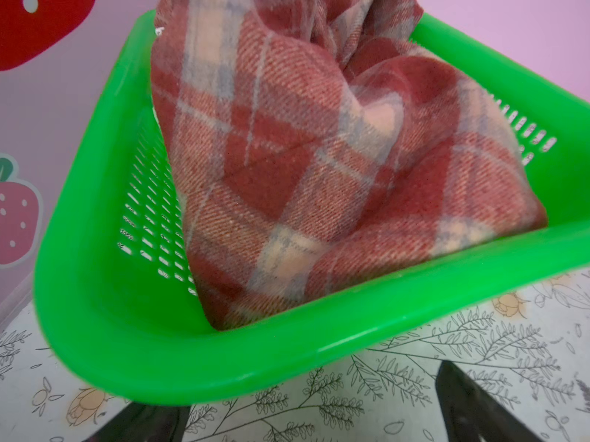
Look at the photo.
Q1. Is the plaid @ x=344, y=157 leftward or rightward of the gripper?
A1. Right

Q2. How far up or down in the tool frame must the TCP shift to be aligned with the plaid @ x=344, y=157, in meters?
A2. Up 0.064 m

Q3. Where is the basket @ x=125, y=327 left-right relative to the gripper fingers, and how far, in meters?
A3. Left 0.057 m

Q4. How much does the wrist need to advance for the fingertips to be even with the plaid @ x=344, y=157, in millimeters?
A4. 60 mm

